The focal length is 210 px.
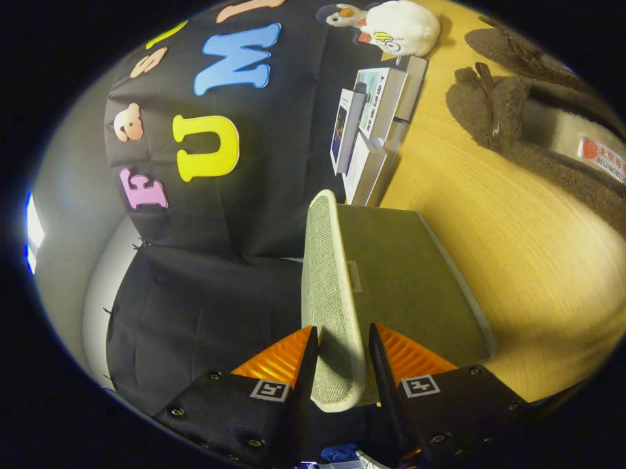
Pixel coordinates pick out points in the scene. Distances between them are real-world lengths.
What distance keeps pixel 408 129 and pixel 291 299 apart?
84.2 cm

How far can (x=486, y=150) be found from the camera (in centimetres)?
15.9

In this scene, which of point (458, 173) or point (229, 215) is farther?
point (229, 215)

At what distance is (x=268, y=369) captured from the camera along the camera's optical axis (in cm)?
8.3

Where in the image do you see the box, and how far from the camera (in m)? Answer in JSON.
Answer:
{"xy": [414, 286], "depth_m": 0.183}

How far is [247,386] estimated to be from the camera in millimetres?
61

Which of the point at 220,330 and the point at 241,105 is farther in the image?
the point at 220,330

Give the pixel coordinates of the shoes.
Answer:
(545, 150)

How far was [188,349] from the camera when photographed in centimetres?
62.0

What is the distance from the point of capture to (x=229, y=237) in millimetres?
1052

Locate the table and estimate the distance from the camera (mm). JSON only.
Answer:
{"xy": [524, 273], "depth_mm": 118}

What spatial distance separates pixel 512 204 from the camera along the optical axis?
13.5 centimetres

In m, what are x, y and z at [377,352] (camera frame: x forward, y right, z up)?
(0.096, 0.033, -0.074)

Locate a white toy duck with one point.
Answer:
[402,26]

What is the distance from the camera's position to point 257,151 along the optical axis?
0.74m

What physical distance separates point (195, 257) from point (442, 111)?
46.60 inches

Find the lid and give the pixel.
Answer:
(330, 286)

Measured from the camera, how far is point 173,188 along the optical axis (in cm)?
83.5

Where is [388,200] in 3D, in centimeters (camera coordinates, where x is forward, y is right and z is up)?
(40.9, 15.2, 8.0)

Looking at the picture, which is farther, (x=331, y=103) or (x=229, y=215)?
(x=229, y=215)

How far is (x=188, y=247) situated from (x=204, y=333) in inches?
24.02

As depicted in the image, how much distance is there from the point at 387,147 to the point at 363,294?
31.6 cm
